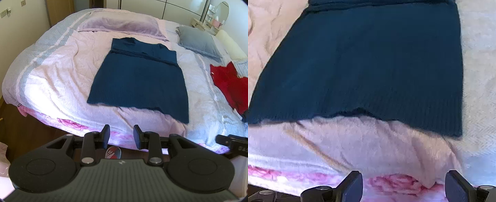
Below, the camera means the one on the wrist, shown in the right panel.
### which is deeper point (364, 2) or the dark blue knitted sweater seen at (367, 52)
point (364, 2)

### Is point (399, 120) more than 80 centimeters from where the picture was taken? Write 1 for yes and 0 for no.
0

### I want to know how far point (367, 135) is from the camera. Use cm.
Looks like 43.6 centimeters.

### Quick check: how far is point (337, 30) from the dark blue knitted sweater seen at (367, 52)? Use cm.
I'd say 12.6 centimeters.

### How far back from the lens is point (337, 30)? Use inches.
23.5 inches, roughly.

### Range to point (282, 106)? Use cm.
It's about 48.7 centimeters away.

